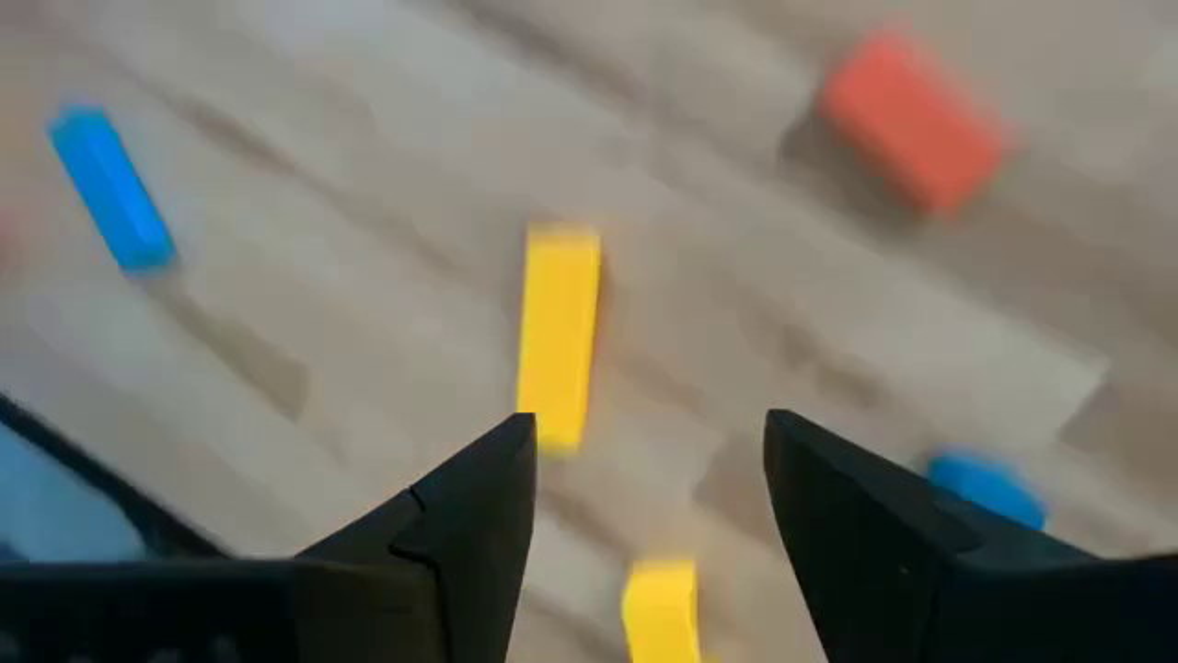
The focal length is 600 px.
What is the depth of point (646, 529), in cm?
27.6
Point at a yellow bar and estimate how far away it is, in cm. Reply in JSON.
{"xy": [558, 336], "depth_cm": 25.4}
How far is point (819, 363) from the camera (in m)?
0.24
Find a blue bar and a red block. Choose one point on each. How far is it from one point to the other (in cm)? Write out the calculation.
Blue bar: at (113, 185), depth ≈ 30.3 cm
Red block: at (915, 116), depth ≈ 20.3 cm
Offset across the image ≈ 35.7 cm
Depth offset = 30.3 - 20.3 = 10.0 cm
Total distance = sqrt(offset across the image^2 + depth offset^2) = sqrt(35.7^2 + 10.0^2) = 37.1 cm
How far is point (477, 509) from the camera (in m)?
0.07
